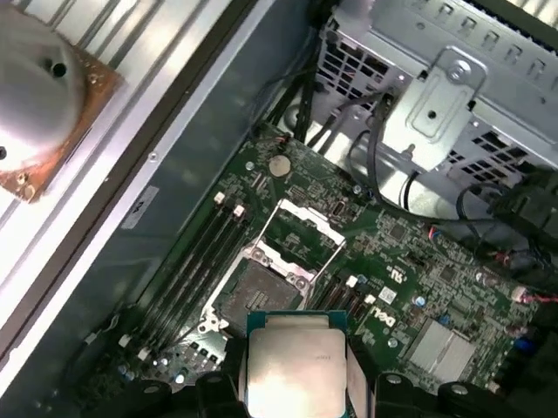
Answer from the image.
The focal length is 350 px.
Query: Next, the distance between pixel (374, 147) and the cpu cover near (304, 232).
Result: 102 millimeters
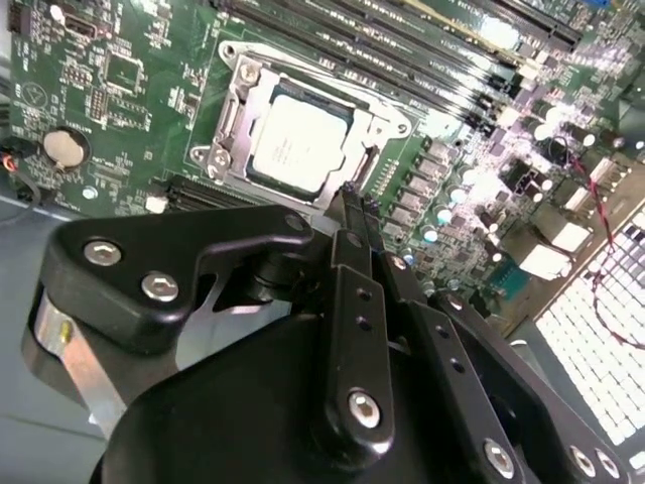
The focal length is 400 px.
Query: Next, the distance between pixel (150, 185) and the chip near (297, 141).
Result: 79 millimeters
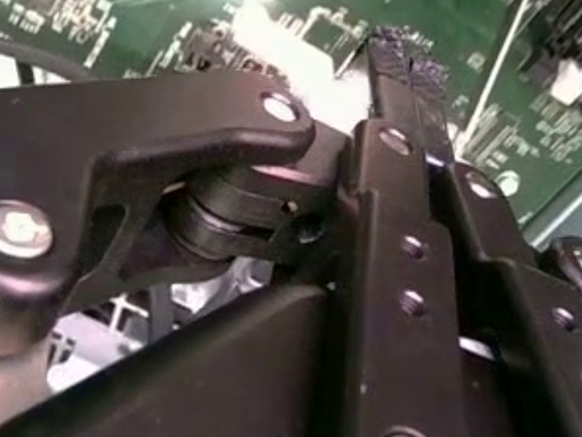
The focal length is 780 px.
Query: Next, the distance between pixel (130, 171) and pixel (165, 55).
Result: 134 millimeters
